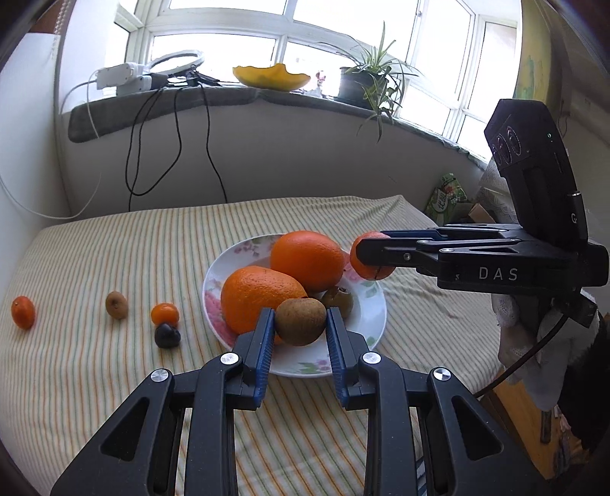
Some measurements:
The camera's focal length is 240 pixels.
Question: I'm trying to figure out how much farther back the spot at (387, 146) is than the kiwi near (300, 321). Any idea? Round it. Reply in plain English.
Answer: The gap is 19 inches.

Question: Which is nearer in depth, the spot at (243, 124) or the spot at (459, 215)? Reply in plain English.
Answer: Looks like the spot at (243, 124).

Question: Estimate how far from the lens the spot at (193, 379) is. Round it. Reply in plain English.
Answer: Looks like 3 inches.

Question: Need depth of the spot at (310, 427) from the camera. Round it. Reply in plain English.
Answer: It's about 6 inches away.

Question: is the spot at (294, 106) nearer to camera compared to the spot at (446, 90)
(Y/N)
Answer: Y

